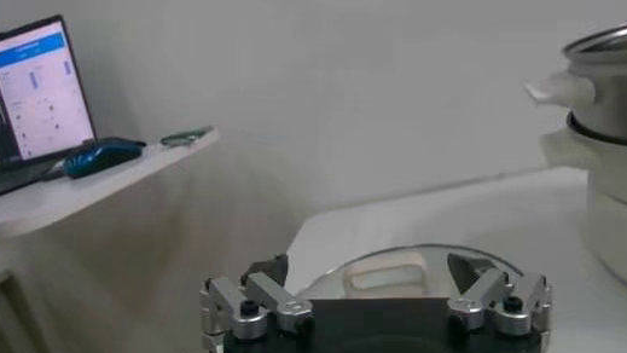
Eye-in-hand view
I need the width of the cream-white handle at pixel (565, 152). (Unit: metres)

About 0.035 m.

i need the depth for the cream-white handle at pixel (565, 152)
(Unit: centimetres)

Close to 37.7 cm.

